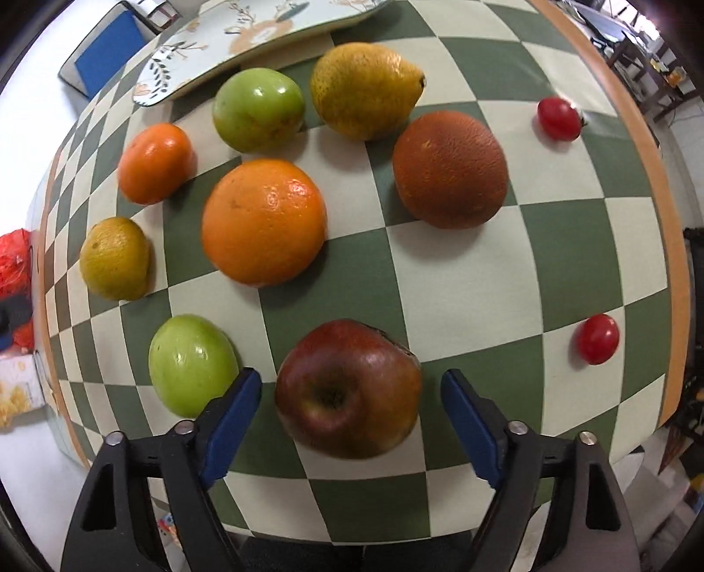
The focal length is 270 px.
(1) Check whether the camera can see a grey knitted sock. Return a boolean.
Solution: false
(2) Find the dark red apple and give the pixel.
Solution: 348,389
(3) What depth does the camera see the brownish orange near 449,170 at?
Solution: 8.3 cm
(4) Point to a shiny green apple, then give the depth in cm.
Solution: 191,363, 9.5 cm
